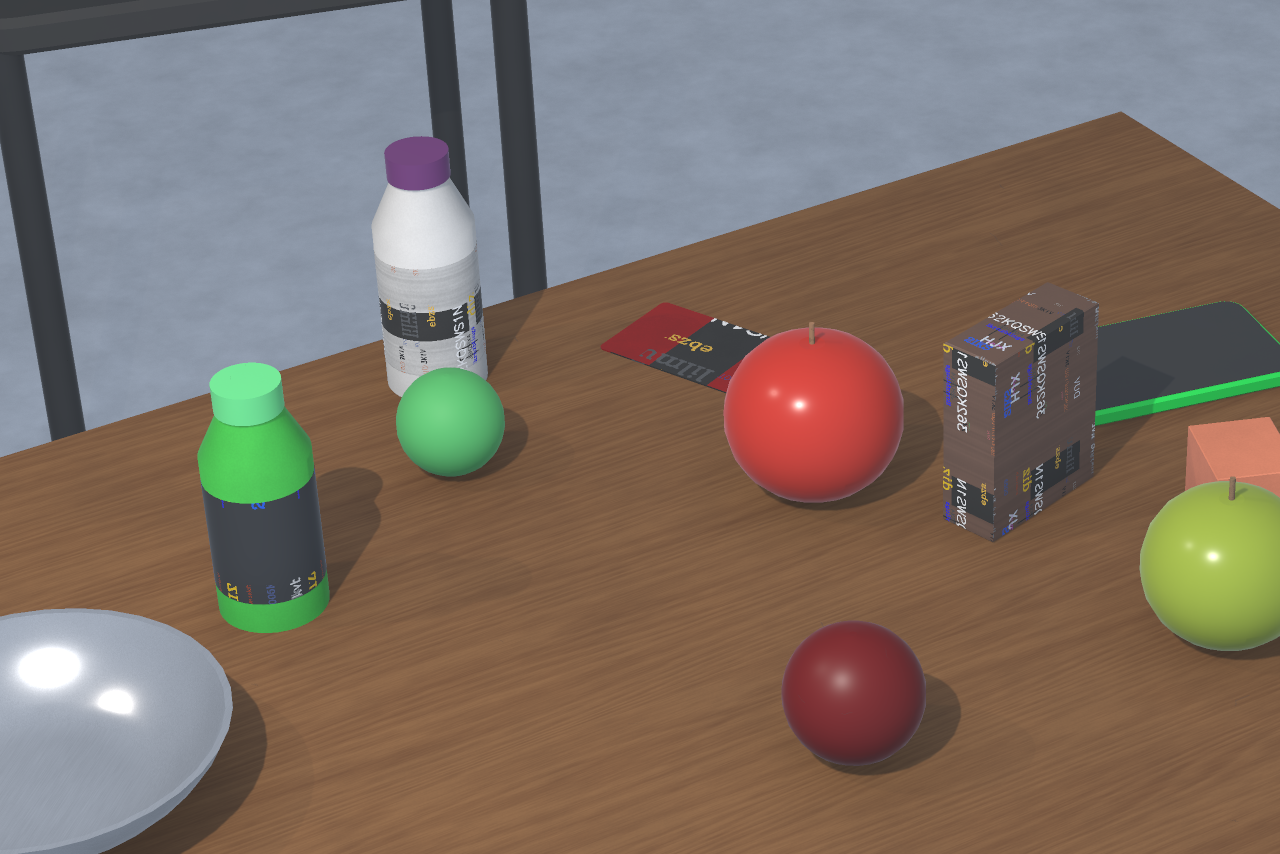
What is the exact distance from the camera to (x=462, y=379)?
144.8 centimetres

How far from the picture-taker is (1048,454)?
1408mm

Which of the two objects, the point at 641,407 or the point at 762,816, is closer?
the point at 762,816

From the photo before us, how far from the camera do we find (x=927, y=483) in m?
1.45

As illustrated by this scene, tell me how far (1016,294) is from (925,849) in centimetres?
43.5

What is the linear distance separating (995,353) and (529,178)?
3.832ft

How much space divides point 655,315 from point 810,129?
1.57 meters

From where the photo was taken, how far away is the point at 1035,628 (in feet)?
4.42

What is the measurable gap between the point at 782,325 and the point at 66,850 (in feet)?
1.69

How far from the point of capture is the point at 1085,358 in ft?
4.60

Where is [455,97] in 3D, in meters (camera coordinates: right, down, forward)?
(-0.166, -0.297, 2.867)

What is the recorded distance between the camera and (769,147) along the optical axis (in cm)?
310.0

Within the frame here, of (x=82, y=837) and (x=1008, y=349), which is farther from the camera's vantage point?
(x=1008, y=349)

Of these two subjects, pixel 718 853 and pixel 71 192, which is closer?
pixel 718 853

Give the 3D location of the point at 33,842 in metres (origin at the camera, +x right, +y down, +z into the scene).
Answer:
(-0.238, 0.163, 1.250)

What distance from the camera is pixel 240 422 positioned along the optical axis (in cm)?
132.5

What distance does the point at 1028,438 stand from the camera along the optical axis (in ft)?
4.57
